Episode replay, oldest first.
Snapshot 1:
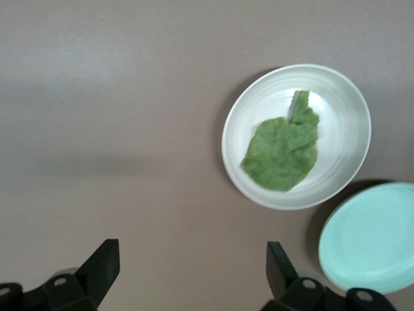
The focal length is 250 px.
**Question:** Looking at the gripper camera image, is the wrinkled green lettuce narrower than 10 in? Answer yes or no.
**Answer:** yes

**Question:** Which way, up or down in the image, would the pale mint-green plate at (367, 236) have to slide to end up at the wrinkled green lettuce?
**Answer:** up

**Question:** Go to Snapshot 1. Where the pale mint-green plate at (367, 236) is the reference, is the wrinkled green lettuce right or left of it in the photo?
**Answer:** left

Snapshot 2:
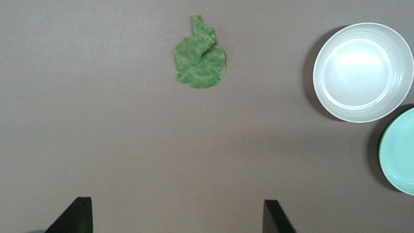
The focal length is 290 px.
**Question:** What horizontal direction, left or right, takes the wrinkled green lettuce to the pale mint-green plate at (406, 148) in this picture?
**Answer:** right

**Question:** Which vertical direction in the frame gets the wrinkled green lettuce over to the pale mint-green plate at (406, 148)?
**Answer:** down

